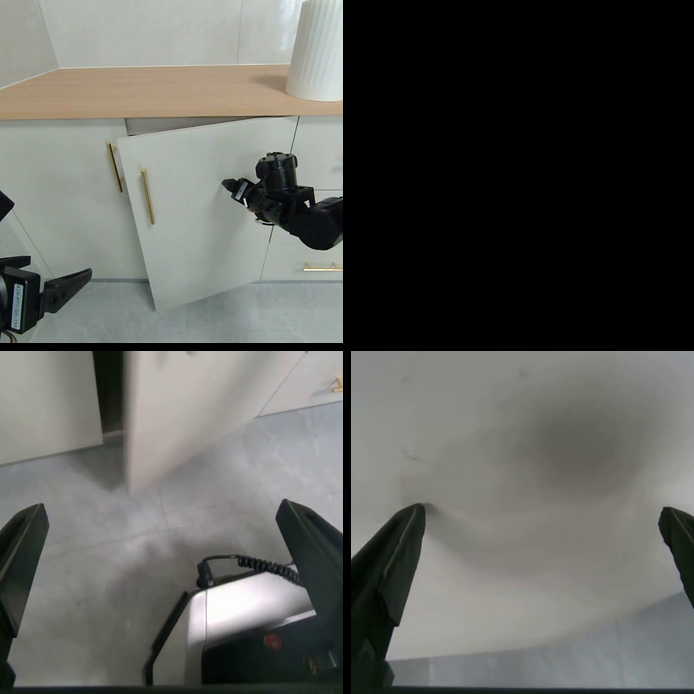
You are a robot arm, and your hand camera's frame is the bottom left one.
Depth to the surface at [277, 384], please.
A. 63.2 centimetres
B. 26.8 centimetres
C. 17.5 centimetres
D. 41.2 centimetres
A
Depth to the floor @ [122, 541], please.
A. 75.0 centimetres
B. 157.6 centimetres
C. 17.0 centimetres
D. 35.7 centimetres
A
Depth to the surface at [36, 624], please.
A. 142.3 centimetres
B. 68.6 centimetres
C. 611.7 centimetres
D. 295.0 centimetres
B
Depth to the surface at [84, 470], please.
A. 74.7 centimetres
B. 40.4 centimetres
A
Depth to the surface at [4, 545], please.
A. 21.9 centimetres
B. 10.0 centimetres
B
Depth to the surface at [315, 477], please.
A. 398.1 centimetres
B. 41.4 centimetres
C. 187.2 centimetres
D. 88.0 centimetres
D
